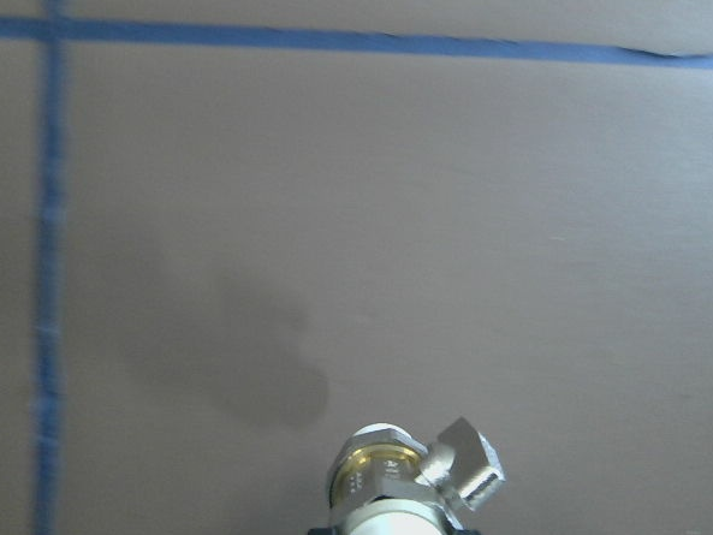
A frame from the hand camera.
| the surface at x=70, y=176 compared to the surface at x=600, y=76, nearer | surface at x=70, y=176 |
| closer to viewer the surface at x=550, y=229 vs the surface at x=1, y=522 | surface at x=1, y=522 |
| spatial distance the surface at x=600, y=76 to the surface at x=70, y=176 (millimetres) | 272 |
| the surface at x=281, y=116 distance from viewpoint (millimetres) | 265 |
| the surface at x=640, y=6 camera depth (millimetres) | 308 |
